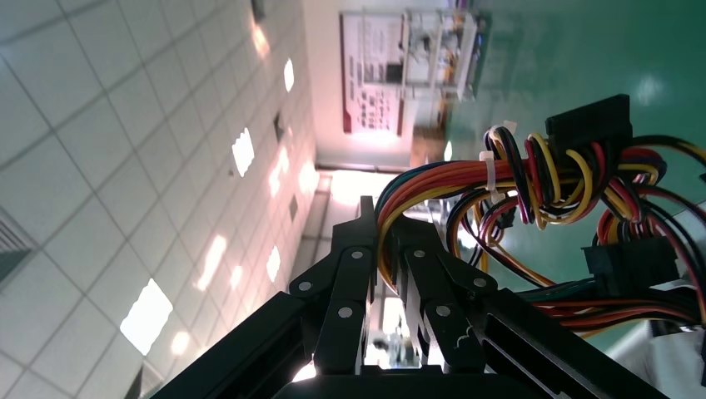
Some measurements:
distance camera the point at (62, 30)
223.5 cm
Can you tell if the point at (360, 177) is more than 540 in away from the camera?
no
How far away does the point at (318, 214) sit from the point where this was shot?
735.4 cm
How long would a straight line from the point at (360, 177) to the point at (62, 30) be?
542.8 cm
